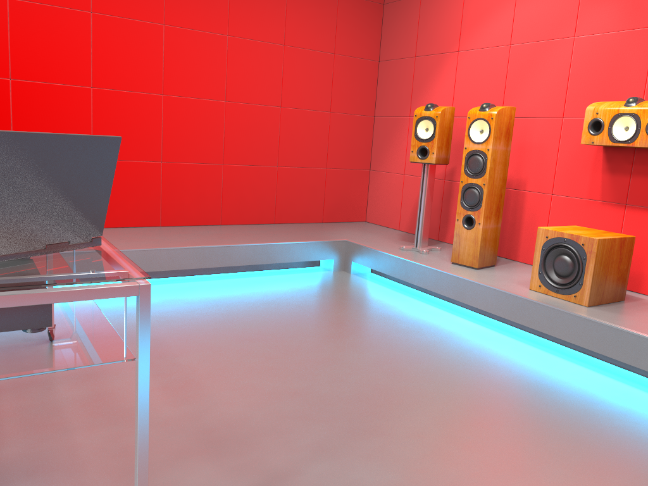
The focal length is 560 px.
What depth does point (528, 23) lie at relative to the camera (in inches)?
151

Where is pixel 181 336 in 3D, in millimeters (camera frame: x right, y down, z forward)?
(-706, 462, 2775)

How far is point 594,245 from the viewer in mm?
2839

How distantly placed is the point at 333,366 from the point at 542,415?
0.89 m

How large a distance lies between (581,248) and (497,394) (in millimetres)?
1011

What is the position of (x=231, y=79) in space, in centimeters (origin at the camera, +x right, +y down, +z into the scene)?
(-74, -130, 446)

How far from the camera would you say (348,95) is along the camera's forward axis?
16.7ft

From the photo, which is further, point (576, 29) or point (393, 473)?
point (576, 29)

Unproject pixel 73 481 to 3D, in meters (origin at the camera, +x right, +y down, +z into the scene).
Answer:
(-0.71, 0.68, 1.59)

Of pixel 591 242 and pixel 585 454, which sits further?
pixel 591 242

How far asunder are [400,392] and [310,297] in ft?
4.54

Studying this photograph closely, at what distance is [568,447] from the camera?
197cm

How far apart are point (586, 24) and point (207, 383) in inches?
122

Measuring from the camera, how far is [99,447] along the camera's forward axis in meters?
1.77

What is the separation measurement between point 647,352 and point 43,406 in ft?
8.09

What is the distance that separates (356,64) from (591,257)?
297 cm

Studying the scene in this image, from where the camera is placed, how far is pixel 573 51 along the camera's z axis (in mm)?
3562

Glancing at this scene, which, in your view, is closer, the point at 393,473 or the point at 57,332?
the point at 57,332

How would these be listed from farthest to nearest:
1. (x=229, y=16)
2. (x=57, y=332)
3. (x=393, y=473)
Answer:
(x=229, y=16), (x=393, y=473), (x=57, y=332)

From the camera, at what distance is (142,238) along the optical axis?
12.7 feet

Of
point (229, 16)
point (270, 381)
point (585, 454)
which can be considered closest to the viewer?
point (585, 454)

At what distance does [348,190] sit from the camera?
5.28 m

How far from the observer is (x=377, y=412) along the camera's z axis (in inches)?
83.7
